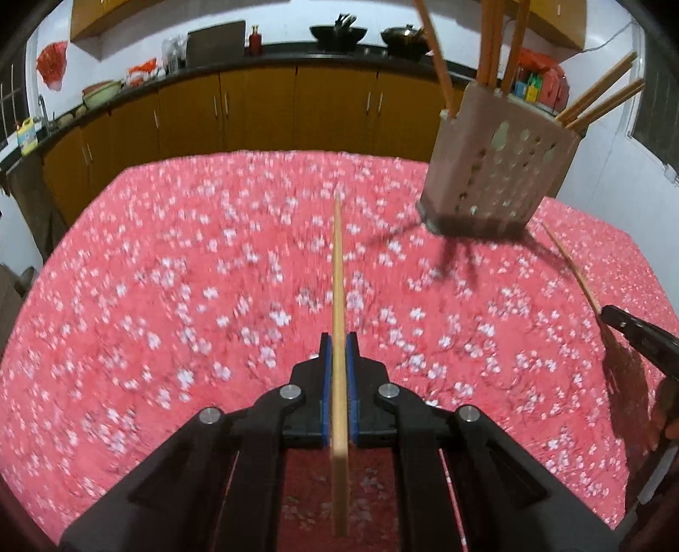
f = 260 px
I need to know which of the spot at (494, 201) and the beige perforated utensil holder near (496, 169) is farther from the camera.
the spot at (494, 201)

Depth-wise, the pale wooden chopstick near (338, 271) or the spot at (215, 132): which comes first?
the pale wooden chopstick near (338, 271)

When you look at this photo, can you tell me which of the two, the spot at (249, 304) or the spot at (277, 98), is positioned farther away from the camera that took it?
the spot at (277, 98)

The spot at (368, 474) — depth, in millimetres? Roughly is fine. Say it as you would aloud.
one hundred five millimetres

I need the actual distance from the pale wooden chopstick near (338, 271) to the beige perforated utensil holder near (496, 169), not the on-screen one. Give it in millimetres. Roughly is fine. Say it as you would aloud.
one hundred sixty-two millimetres

